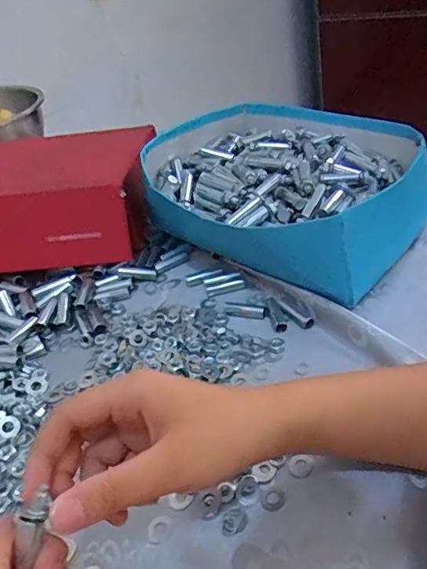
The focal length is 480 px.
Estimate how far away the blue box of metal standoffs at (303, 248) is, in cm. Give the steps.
Endpoints: (158, 133), (417, 236)
Actual size ≈ 30.5 cm
Apparent size = √((417 − 158)² + (236 − 133)²) = 279 px
Depth = focal length × actual size ÷ apparent size = 480 × 30.5 ÷ 279 = 52.5 cm
